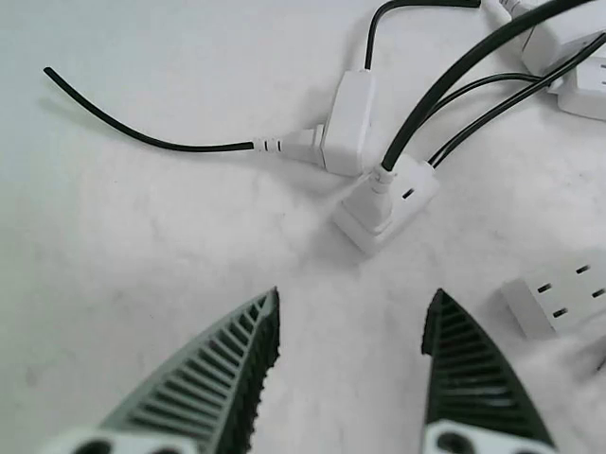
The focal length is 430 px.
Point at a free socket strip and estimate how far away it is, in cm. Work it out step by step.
Position in the image: (554, 298)
Edges: (549, 265), (578, 324)
Apparent size = sqrt((578 - 549)**2 + (324 - 265)**2) = 66 px
Real size ~ 2.8 cm
Distance from the camera = focal length * real size / apparent size = 430 * 2.8 / 66 = 18.2 cm
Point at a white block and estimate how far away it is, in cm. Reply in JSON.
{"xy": [349, 124], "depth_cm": 21.3}
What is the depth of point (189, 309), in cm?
20.7
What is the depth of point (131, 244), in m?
0.22
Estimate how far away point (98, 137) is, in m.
0.24
